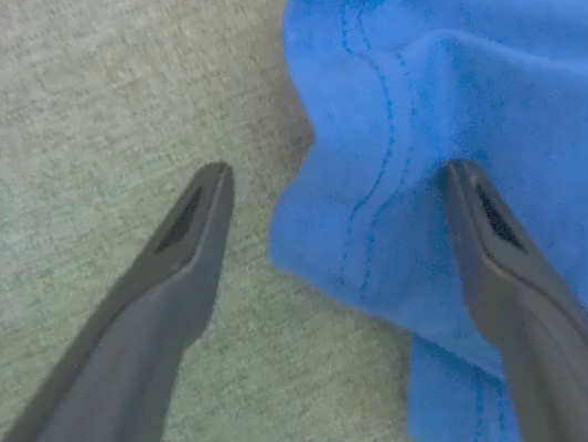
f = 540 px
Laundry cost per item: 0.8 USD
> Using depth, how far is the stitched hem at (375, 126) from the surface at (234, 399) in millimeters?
70 mm
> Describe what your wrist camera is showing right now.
A piece of blue fabric with stitched edges lies on a speckled greyish-beige surface. Two dark gripper fingers reach in from the bottom of the view, one over the bare surface and the other over the cloth. The picture is slightly blurry.
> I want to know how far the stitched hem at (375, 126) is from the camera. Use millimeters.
99 mm
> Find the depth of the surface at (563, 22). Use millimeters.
101 mm
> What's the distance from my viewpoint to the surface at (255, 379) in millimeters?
128 mm
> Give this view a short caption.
Gripper reaching over blue cloth
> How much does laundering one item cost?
Laundering one item costs 0.8 USD.
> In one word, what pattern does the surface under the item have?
Speckled
